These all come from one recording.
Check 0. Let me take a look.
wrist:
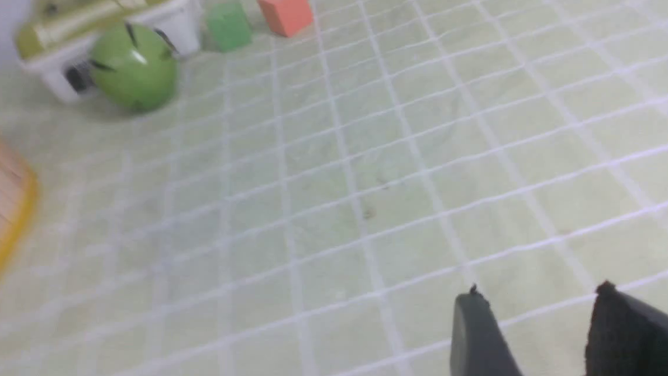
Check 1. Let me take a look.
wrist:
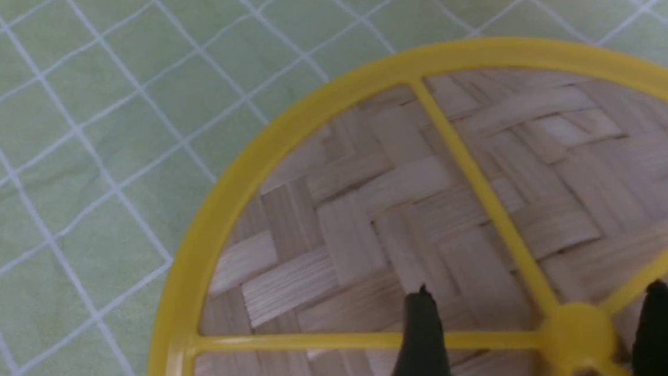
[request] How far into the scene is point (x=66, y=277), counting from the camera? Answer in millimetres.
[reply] 226
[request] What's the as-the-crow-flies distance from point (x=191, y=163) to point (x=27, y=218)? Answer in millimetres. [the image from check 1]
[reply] 79
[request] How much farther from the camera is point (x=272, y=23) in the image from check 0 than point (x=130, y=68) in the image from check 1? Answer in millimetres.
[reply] 252
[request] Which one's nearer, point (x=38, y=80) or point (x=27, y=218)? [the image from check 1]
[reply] point (x=27, y=218)
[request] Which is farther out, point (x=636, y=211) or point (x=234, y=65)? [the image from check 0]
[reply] point (x=234, y=65)
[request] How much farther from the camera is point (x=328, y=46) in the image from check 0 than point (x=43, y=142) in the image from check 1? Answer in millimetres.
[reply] 222
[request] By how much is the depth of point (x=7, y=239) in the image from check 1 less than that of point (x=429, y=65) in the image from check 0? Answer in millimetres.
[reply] 179
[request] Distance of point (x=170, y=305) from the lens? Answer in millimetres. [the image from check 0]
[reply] 313
